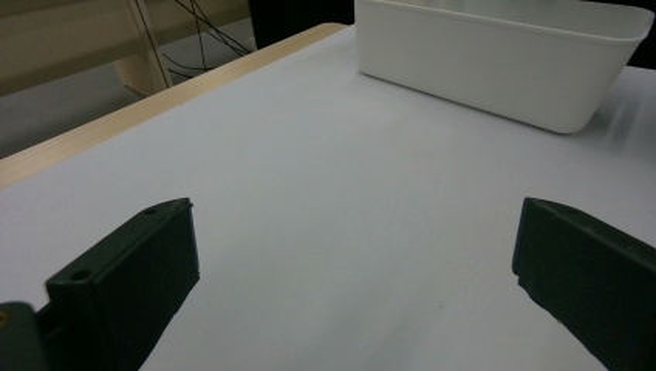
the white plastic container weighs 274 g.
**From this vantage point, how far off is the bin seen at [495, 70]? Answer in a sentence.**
The bin seen at [495, 70] is at a depth of 0.324 metres.

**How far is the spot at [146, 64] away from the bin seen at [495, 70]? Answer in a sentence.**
The spot at [146, 64] and the bin seen at [495, 70] sit about 1.670 metres from each other.

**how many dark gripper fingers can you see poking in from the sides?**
there are two gripper fingers.

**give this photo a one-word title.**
tabletop

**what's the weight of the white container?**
274 g

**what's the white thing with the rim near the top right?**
a plastic bin

